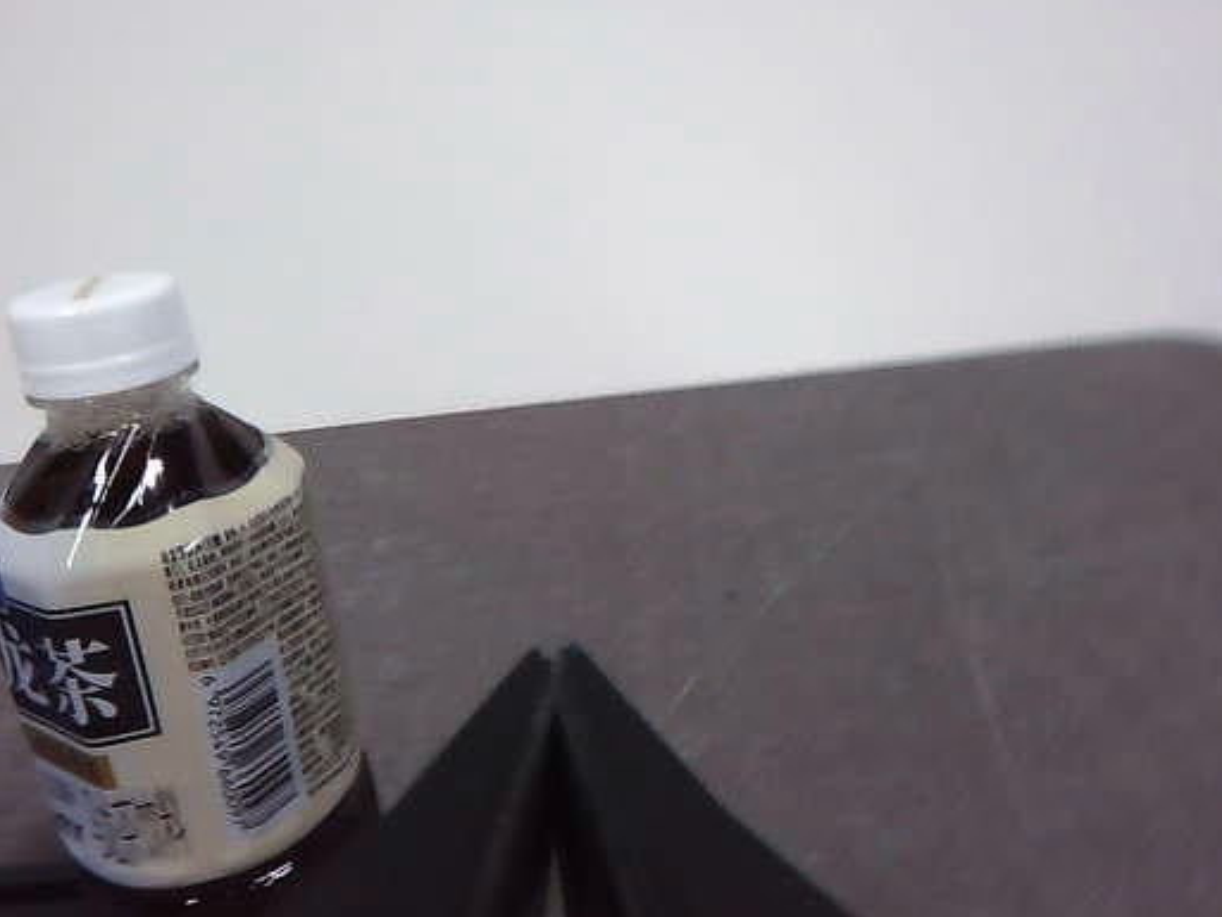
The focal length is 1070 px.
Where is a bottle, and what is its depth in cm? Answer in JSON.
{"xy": [146, 558], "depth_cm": 21.3}
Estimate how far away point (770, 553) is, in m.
0.503
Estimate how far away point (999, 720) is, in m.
0.375
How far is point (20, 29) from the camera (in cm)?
64.7
